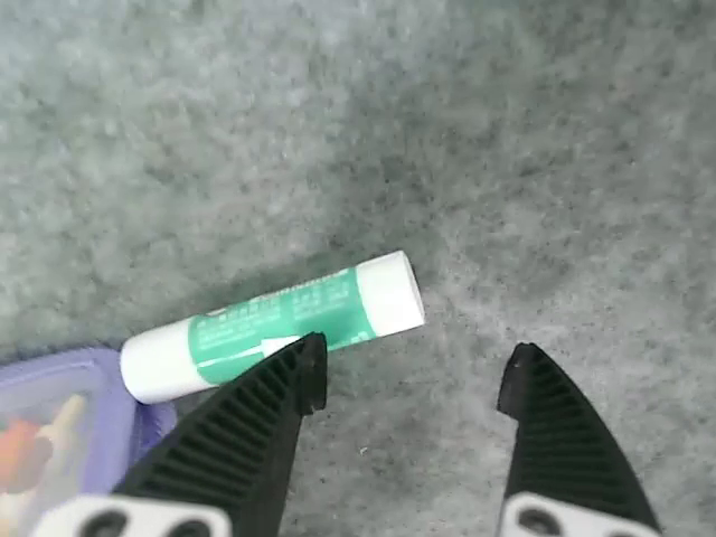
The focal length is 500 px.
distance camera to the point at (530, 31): 11.8 cm
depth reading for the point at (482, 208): 13.2 cm
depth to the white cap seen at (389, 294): 12.2 cm
